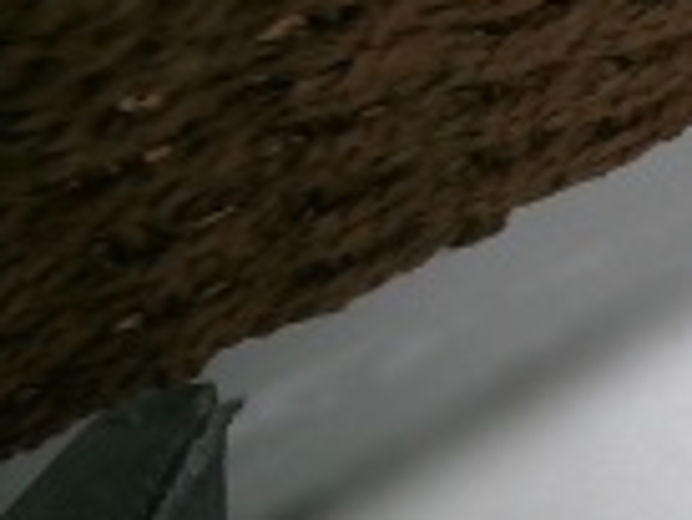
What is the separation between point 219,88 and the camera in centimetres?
12.1

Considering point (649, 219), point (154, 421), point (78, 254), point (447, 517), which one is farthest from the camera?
point (649, 219)

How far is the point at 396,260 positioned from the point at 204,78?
55 millimetres

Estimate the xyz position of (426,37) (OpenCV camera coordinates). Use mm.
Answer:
(10, -27, 139)

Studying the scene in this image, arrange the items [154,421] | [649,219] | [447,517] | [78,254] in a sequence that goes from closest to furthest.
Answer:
[154,421]
[78,254]
[447,517]
[649,219]

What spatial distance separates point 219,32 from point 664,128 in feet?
0.319

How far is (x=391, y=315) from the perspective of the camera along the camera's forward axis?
172 mm

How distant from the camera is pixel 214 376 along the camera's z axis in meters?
0.164

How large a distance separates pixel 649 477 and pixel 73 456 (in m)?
0.100

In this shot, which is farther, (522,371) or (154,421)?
(522,371)

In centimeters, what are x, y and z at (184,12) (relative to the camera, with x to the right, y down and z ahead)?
(-1.4, -2.2, 10.2)

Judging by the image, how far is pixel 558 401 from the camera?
165 millimetres

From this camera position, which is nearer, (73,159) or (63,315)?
(73,159)

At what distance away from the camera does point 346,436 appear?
16.0cm

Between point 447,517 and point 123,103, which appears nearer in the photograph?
point 123,103

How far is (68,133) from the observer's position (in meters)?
0.106

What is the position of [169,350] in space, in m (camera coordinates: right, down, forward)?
(-0.024, 0.013, 0.152)

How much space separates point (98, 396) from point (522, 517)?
0.203 feet

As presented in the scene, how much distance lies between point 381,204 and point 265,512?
4.6cm

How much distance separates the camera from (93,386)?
0.150m

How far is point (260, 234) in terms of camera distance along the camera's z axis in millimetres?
147

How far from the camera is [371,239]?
0.518 feet

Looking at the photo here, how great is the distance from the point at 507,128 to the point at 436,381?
0.039 m
